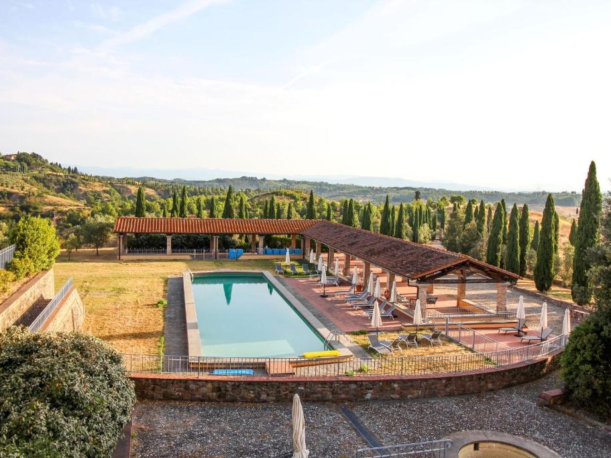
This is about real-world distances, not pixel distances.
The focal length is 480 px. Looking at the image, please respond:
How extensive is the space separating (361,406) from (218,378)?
343cm

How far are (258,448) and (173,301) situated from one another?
13777 millimetres

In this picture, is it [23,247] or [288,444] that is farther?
[23,247]

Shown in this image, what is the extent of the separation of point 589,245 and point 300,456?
2033 cm

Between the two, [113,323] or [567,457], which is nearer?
[567,457]

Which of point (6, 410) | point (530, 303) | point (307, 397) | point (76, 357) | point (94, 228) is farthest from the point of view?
point (94, 228)

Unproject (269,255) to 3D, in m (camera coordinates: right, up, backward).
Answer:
(-2.75, -2.08, -36.93)

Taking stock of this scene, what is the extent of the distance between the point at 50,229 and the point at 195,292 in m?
7.98

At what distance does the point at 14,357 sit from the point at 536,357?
13.0m

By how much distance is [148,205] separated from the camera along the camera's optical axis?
224 ft

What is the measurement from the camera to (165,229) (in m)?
34.2

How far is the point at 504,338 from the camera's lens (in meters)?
16.7

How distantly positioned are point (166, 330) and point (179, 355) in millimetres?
3679

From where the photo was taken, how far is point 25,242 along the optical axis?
17894 millimetres

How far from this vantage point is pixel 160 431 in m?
9.64

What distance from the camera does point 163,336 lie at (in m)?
16.4

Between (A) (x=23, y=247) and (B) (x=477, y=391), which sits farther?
(A) (x=23, y=247)

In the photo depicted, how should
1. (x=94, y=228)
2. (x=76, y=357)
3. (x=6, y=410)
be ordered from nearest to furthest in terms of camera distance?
(x=6, y=410) → (x=76, y=357) → (x=94, y=228)

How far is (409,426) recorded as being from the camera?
10222 mm

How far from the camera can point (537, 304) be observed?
23224mm

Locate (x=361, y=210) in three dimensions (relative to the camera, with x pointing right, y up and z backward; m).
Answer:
(9.09, 2.95, -77.80)

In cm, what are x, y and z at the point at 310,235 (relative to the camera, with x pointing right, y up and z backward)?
(34, -45, -3490)

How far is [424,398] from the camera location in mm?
11754
